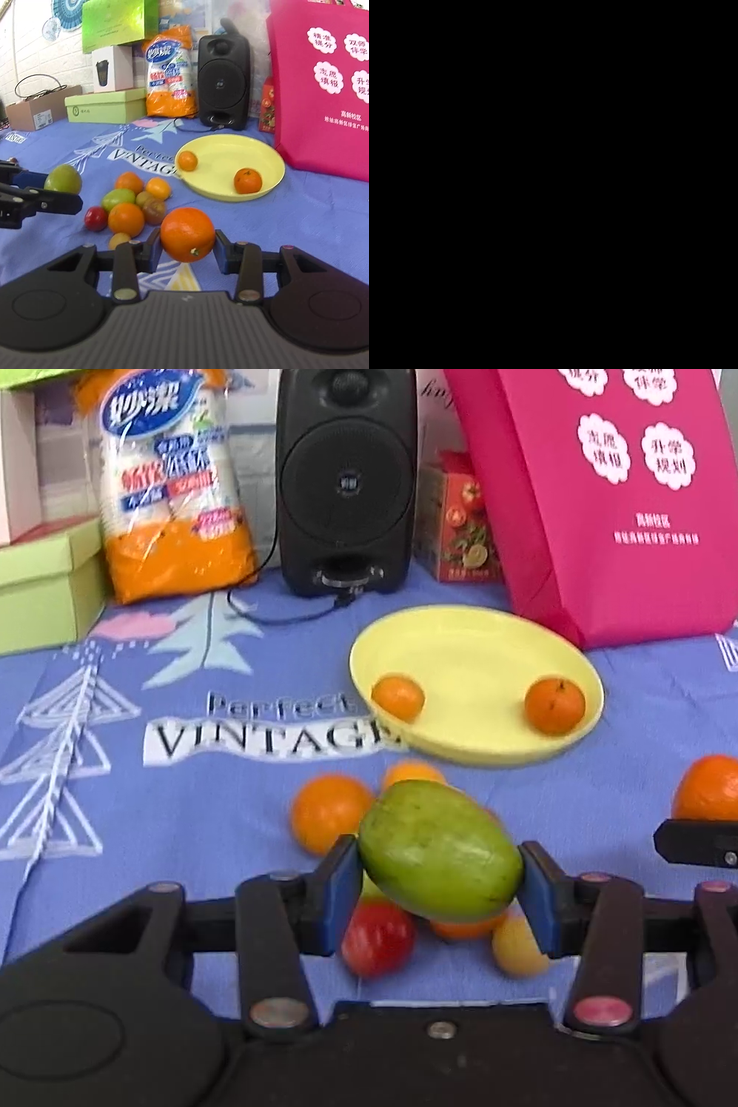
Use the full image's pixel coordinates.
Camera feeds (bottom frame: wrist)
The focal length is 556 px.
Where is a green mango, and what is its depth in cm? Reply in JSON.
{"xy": [439, 851], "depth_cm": 13.6}
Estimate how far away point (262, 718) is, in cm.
35.5
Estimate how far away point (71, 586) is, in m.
0.381
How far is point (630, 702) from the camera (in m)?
0.416
